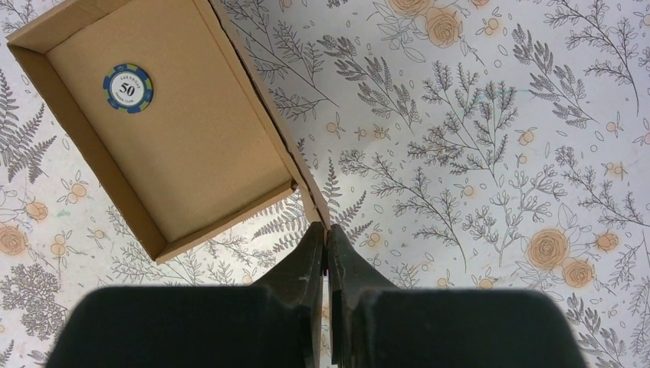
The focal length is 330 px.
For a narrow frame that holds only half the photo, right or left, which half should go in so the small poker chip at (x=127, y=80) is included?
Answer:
left
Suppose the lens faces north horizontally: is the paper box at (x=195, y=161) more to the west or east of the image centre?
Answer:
west
